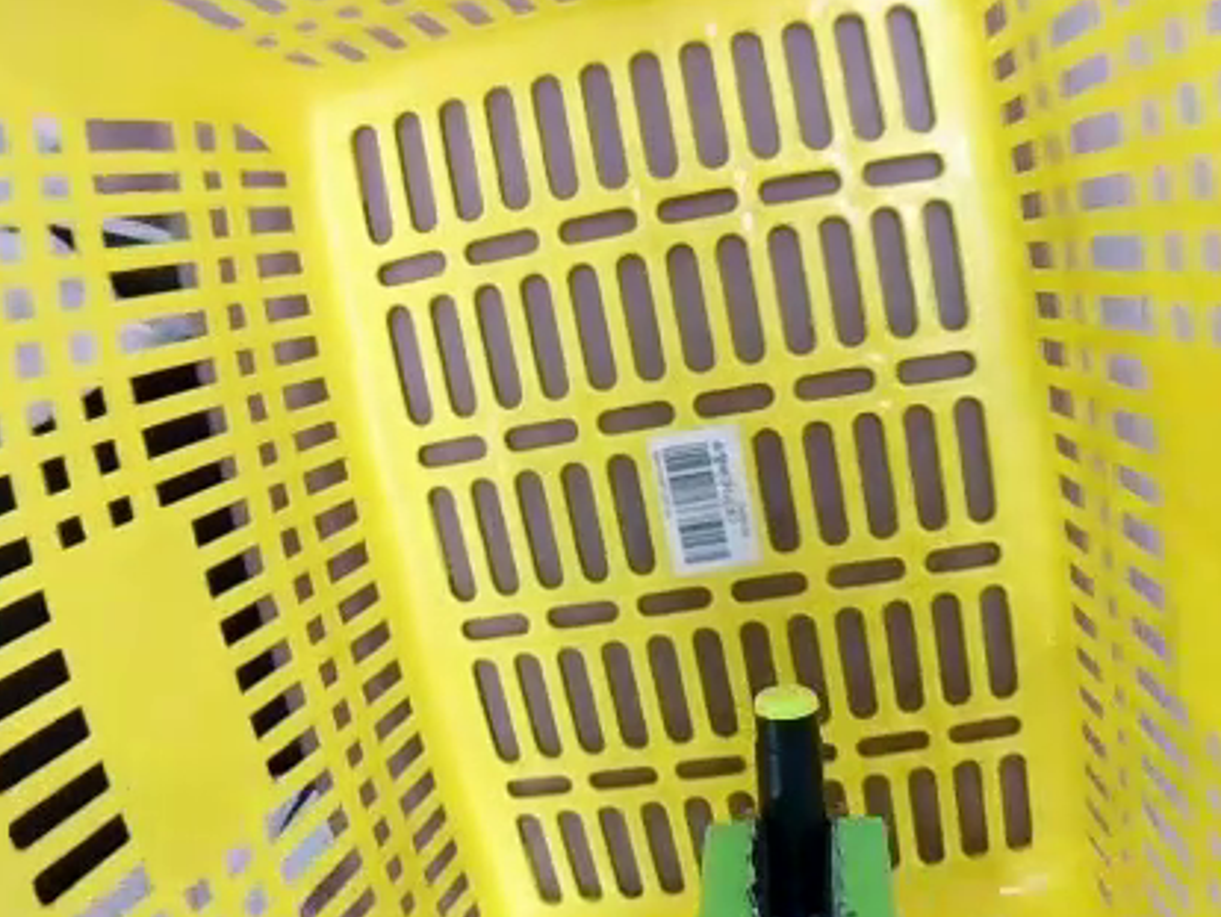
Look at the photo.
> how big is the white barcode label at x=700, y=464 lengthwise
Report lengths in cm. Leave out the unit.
3.9
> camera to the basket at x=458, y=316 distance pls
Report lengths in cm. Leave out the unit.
28.5
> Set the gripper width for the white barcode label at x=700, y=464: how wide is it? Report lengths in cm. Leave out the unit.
2.3
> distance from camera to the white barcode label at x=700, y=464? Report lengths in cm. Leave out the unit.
29.1
